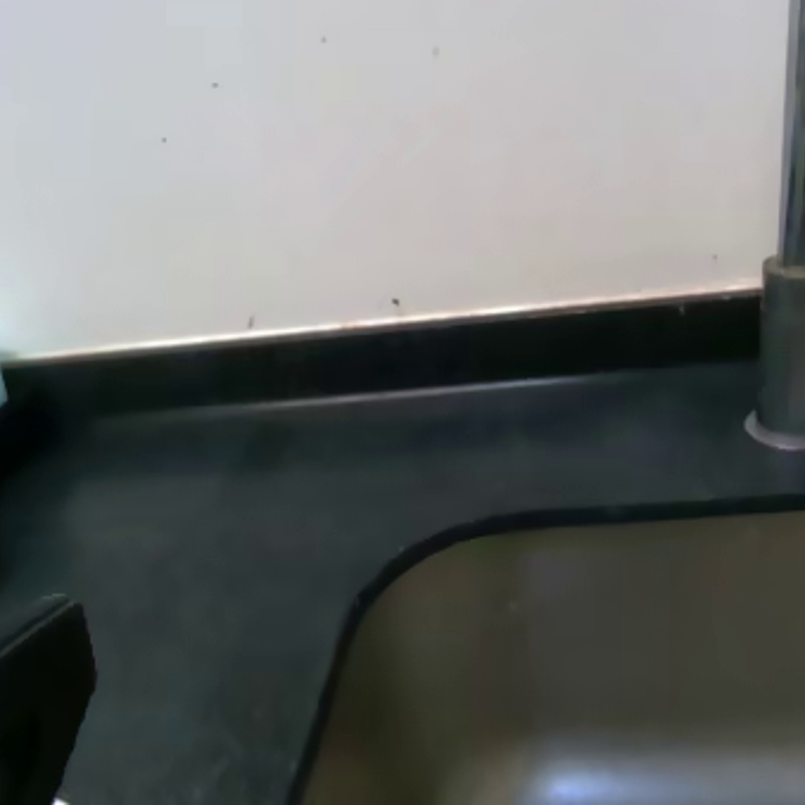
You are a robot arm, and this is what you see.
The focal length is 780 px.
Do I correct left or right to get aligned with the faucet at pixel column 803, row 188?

right

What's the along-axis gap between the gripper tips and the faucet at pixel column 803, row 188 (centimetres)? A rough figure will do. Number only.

29

